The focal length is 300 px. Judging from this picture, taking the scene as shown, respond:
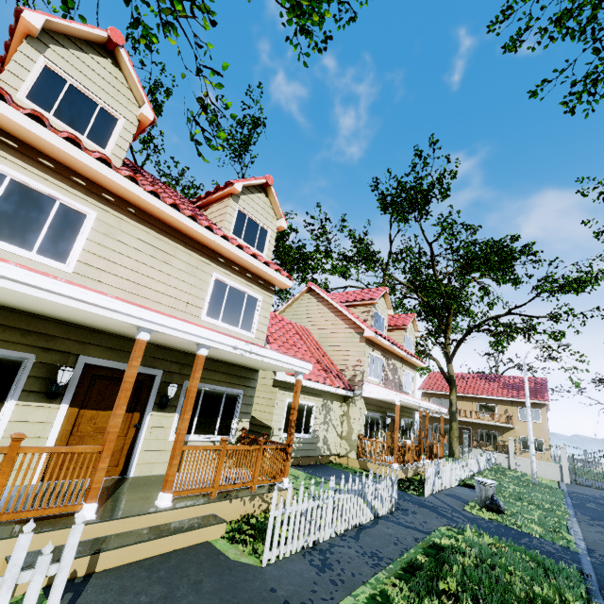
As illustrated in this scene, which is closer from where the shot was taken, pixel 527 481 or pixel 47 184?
pixel 47 184

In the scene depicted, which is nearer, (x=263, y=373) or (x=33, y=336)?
(x=33, y=336)

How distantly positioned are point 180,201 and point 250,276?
2.92m

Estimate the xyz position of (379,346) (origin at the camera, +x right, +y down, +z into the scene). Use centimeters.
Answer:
(435, 251, 1689)

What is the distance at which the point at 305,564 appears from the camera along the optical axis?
4953 millimetres

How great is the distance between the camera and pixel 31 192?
5570 mm

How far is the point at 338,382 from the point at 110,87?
12899 mm

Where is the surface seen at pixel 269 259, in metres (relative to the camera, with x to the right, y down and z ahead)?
(-1.12, -1.48, 10.38)

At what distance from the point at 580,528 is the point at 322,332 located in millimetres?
12540

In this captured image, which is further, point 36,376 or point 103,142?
point 103,142

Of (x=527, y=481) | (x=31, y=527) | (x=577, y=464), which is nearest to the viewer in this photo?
(x=31, y=527)

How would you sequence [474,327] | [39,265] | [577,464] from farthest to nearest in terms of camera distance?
[577,464] > [474,327] > [39,265]

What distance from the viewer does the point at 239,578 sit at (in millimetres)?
4316

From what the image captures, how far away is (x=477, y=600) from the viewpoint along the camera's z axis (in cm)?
462

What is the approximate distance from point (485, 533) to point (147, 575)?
833 centimetres

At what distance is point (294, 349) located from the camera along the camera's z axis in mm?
13695

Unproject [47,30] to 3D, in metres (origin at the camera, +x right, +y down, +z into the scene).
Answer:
(-4.98, -5.31, 5.91)

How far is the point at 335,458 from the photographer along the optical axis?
46.5ft

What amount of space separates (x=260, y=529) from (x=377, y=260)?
144 ft

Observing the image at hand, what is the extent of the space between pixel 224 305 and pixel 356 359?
8.96 meters

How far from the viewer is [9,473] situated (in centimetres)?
375

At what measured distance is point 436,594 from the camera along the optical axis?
4668 millimetres

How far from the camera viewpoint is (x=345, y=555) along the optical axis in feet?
18.0
